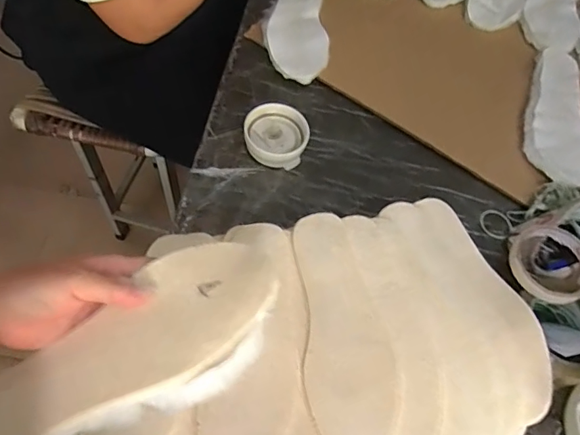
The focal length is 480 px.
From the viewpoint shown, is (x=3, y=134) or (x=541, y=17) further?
(x=3, y=134)

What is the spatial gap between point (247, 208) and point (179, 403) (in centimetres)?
30.8

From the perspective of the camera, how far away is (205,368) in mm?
323

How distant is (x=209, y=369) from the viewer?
12.72 inches

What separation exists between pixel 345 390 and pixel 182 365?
7.24 inches

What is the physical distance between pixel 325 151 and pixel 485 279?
0.259 metres

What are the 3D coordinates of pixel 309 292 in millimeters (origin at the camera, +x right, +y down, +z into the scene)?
(20, 77, 495)

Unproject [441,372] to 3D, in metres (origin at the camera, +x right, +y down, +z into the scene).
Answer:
(0.142, 0.146, 0.453)

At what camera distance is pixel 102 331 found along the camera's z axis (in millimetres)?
337

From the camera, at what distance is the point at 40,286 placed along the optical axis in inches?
12.46

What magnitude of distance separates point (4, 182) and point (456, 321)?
1.422 metres

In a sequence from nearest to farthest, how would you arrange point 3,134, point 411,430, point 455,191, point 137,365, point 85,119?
point 137,365 → point 411,430 → point 455,191 → point 85,119 → point 3,134

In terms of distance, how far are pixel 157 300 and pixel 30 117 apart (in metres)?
0.673

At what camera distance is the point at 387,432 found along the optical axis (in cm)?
42.7

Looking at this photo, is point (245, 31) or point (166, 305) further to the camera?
point (245, 31)

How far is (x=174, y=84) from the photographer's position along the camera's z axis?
0.818 meters

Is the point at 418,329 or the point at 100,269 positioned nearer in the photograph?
the point at 100,269

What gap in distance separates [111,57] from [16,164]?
862 millimetres

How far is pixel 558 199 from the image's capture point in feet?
2.080

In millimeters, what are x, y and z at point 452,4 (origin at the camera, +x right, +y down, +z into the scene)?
(272, -357, 811)

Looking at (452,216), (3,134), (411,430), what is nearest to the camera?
(411,430)

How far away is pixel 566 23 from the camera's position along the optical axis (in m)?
0.804

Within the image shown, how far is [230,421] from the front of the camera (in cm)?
42.7
